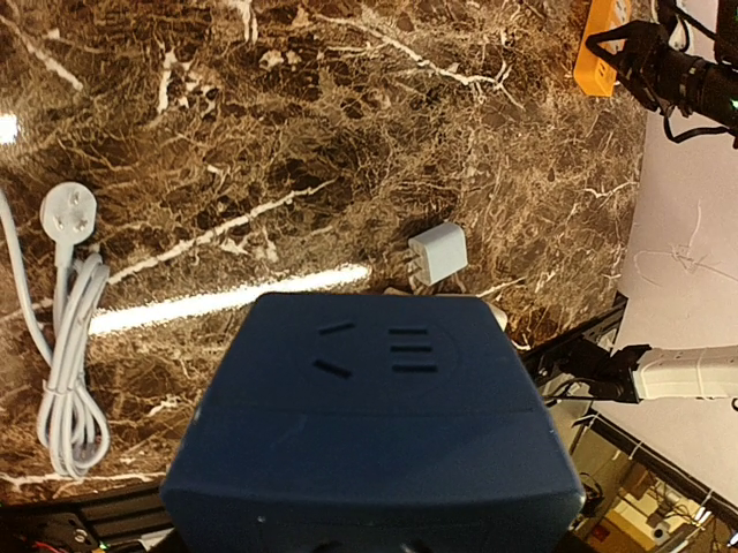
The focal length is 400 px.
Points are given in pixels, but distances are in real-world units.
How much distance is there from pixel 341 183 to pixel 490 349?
234 millimetres

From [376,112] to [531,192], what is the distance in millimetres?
214

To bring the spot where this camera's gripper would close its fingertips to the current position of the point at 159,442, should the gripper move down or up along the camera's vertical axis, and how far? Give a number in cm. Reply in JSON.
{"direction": "down", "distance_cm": 8.6}

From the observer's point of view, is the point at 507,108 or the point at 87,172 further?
the point at 507,108

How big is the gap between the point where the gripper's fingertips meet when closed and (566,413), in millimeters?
750

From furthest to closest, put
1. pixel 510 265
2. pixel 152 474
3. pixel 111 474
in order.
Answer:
pixel 510 265 → pixel 152 474 → pixel 111 474

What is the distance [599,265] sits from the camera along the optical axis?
0.544 m

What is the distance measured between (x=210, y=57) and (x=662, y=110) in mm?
438

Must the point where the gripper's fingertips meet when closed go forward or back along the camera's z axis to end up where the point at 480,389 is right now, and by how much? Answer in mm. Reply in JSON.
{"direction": "back", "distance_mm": 30}

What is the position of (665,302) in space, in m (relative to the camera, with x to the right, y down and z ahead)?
(0.580, 0.046, 0.593)

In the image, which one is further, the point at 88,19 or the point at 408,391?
the point at 88,19

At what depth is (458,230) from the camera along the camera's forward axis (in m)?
0.329

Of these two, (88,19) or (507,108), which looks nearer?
(88,19)

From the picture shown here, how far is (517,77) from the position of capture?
0.334m

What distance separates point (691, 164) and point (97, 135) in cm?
78.7

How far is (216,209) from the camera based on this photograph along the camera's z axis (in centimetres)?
24.9

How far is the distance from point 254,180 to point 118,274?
4.43 inches

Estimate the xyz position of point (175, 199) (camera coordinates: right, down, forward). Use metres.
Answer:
(-0.118, -0.050, 0.234)

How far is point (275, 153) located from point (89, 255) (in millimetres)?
142

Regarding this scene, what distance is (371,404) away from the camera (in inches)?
2.31

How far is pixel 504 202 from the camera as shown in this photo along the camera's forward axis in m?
0.382

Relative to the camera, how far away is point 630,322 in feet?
2.206

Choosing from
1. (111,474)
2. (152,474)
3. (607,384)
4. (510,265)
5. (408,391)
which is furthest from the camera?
(607,384)

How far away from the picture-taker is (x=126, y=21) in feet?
0.572

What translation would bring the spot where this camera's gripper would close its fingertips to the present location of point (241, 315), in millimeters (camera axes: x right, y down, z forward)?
(-90, -26, 193)

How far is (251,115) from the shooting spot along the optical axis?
0.238 m

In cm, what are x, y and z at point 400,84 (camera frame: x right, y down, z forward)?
(3.2, -14.9, 28.0)
